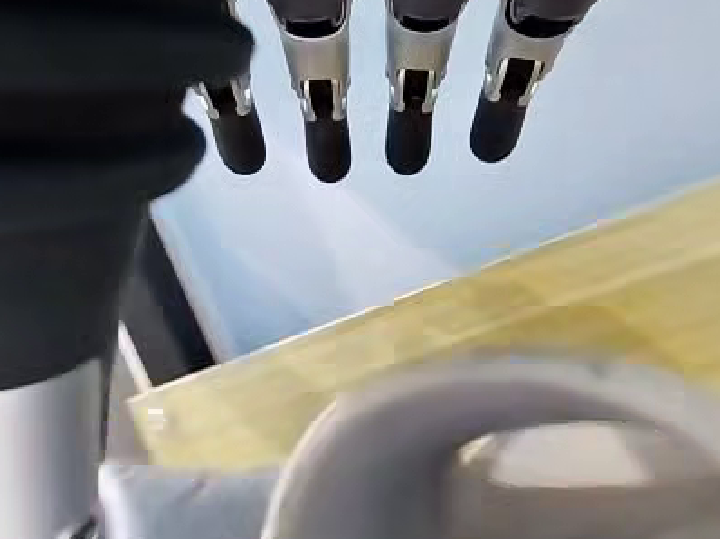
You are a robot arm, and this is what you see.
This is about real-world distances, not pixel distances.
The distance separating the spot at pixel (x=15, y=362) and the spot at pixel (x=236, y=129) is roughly 11 centimetres.
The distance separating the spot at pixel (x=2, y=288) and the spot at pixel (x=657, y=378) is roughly 11 centimetres.
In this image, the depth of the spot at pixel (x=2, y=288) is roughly 6 centimetres.
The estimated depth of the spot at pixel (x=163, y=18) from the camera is 5 centimetres.
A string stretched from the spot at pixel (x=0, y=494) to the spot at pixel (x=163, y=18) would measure 6 centimetres.
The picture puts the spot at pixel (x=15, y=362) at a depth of 6 centimetres.
